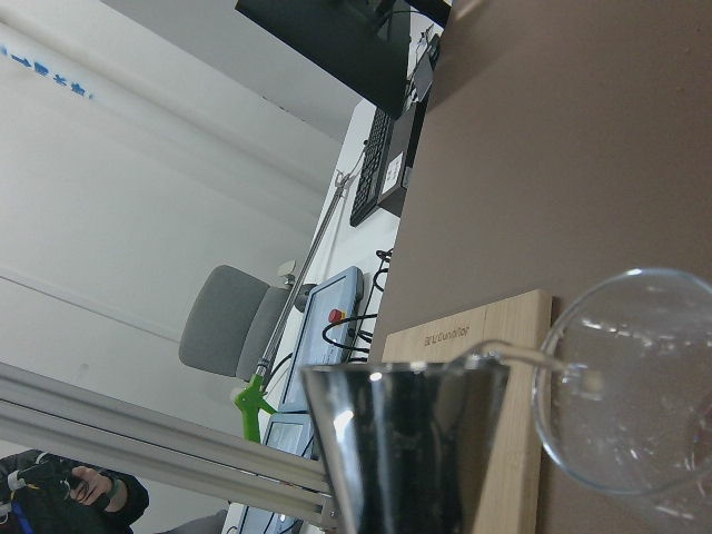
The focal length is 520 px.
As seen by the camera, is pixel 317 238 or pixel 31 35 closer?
pixel 317 238

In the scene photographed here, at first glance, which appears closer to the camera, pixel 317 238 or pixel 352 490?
pixel 352 490

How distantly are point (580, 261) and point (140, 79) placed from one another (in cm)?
233.0

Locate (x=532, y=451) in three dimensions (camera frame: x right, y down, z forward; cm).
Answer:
(13.0, 13.4, 38.4)

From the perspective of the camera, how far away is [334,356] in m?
0.97

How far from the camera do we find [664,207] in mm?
387

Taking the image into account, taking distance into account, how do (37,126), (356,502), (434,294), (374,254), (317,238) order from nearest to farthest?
(356,502) < (434,294) < (374,254) < (317,238) < (37,126)

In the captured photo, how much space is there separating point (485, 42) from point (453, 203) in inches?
11.74

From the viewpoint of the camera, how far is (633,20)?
20.00 inches

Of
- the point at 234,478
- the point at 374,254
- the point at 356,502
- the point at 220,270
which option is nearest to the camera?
the point at 356,502

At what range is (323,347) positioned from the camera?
3.422 feet

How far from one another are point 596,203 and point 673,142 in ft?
0.24

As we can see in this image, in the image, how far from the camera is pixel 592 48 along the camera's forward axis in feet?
1.80

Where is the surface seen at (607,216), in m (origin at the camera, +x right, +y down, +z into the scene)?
(0.210, -0.045, 0.432)

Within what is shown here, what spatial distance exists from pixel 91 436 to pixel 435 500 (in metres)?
0.46

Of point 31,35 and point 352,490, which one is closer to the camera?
point 352,490

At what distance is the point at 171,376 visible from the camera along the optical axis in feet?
7.86

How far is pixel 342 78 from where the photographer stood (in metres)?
0.86

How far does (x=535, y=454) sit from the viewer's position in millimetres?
384

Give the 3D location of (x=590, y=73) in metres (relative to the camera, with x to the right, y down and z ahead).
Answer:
(0.241, -0.203, 0.533)

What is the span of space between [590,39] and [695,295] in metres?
0.49

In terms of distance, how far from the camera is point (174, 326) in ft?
8.04

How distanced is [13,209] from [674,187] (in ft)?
8.29
